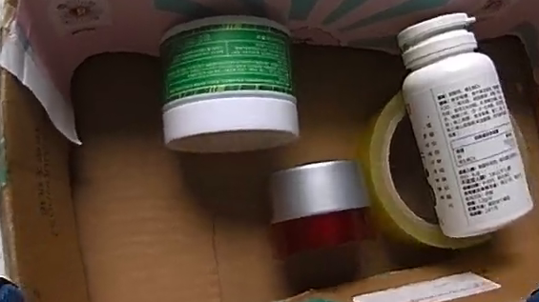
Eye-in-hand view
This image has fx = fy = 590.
To bring the open cardboard box at <49, 222> to the tape roll, is the motion to the right or to the left in the image?

Right

Given the location of the tape roll at <384, 189>, what camera-frame translation (left/right, up/down, forward/back) would bring the silver-capped red jar at <321, 208> to it?

Right: 35 mm, up: 7 mm and forward: 19 mm

Down or up in the picture: which way must the white pill bottle go to end up at the green-labelled jar at <227, 84>?

Up

Which way does the white pill bottle have to go in the picture to reach the open cardboard box at <49, 222>? Up or down?

Down

If the tape roll stays put, which way does the white pill bottle go to reach it, right or left?

Left

Toward the green-labelled jar at <227, 84>: must the silver-capped red jar at <321, 208> shift left or right in the frame?

Left

